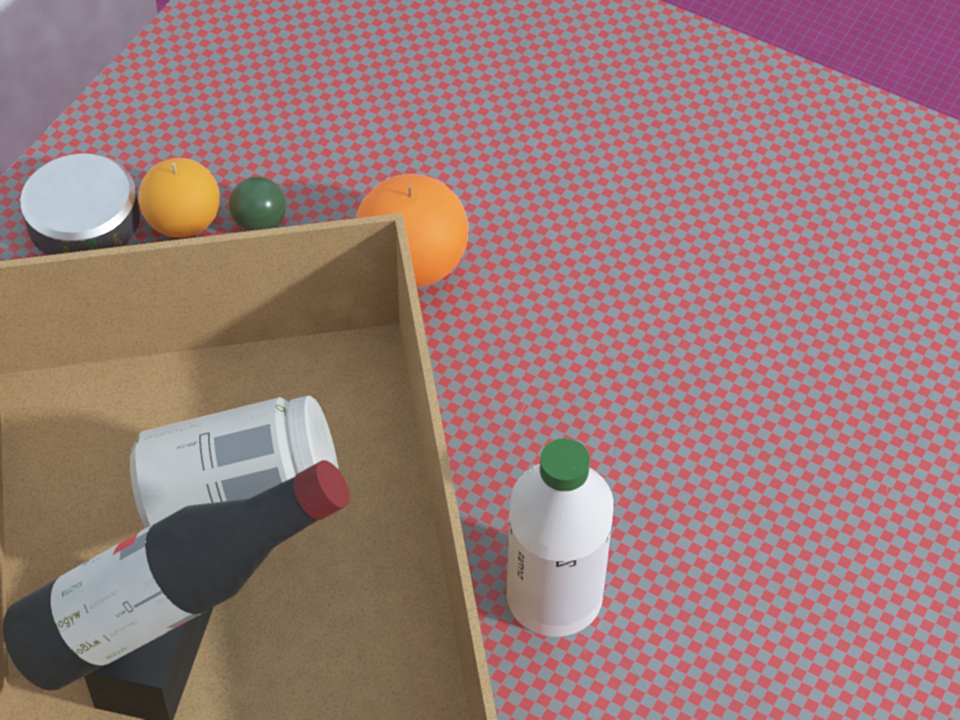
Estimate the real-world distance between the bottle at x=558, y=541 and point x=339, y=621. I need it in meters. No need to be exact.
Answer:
0.2 meters
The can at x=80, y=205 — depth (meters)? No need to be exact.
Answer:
1.5 meters
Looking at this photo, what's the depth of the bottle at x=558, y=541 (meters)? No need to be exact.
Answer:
1.2 meters
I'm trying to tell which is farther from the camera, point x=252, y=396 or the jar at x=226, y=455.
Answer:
point x=252, y=396
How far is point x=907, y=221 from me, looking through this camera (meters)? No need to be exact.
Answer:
1.5 meters
